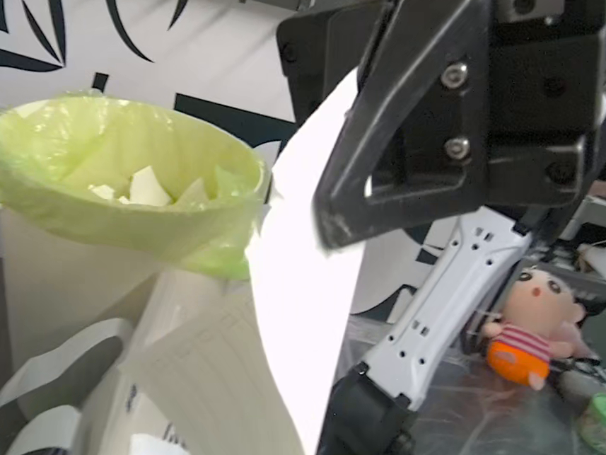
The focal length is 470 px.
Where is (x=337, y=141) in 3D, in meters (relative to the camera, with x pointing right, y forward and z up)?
(0.008, 0.126, 0.021)

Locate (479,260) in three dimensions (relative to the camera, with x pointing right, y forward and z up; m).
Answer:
(0.164, 0.502, -0.030)

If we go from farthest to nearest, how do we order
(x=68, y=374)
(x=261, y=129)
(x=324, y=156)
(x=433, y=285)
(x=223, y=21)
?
(x=261, y=129) → (x=223, y=21) → (x=433, y=285) → (x=68, y=374) → (x=324, y=156)

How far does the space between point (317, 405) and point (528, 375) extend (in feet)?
2.545

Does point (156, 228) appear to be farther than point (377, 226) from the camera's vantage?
Yes

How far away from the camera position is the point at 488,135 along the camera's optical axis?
0.563 ft

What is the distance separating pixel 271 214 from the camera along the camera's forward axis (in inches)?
4.44

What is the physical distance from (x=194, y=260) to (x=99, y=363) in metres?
0.111

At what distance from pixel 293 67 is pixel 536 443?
726 millimetres

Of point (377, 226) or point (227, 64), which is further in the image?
point (227, 64)

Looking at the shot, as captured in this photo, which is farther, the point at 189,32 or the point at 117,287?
the point at 189,32

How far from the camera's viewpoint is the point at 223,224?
0.401 m

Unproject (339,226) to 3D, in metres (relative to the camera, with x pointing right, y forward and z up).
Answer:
(0.008, 0.124, 0.000)

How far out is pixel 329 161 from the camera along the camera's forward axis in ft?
0.407

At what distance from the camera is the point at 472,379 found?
2.652 ft

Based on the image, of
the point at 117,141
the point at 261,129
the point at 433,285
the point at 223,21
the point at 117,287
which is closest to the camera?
the point at 117,287

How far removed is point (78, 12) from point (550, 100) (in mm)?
639

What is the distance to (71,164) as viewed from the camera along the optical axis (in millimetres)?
508

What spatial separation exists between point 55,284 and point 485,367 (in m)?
0.704

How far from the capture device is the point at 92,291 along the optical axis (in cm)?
37.9

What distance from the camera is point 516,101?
16.7 centimetres

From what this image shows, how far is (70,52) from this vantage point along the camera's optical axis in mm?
634

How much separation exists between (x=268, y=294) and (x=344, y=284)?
0.102 feet
